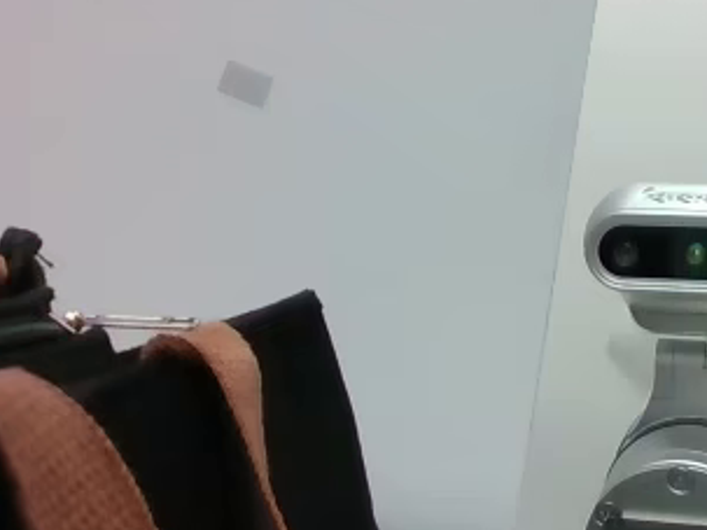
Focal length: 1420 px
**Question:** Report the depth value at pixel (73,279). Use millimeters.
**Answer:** 876 millimeters

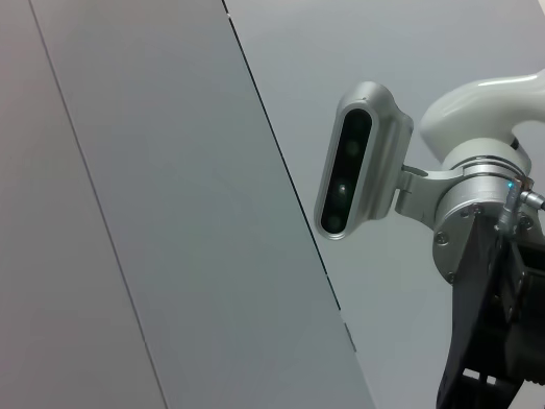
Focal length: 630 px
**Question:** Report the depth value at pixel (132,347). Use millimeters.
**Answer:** 563 millimeters

